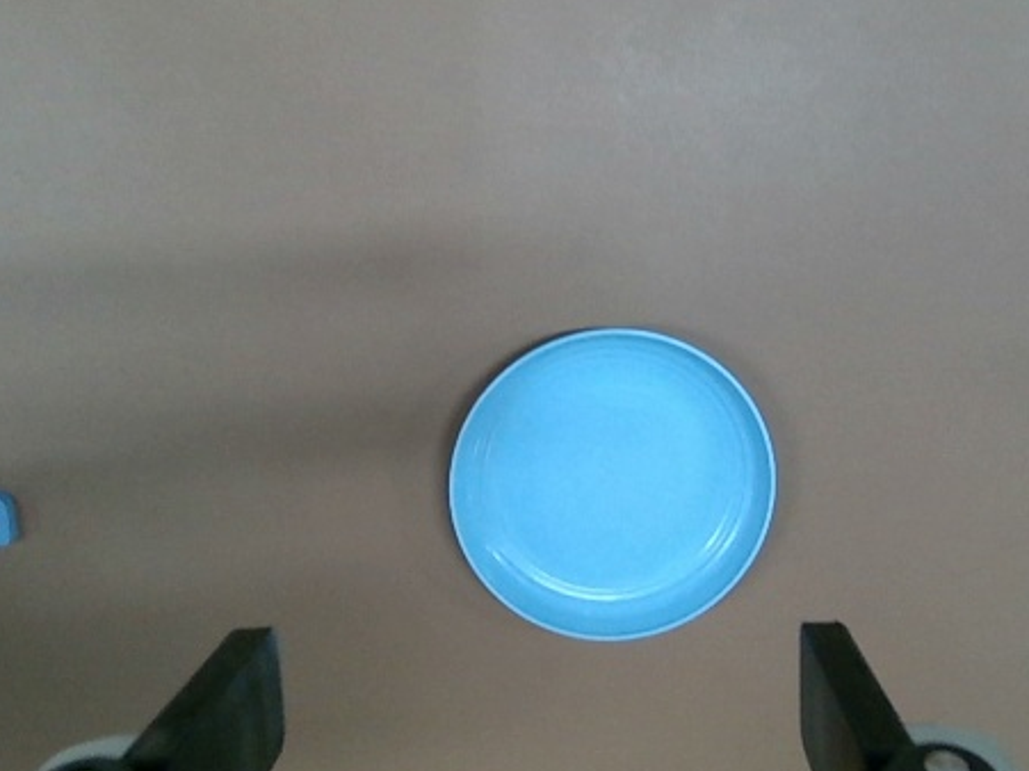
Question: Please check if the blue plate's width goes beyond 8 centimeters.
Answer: yes

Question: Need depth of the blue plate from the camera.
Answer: approximately 54.8 centimeters

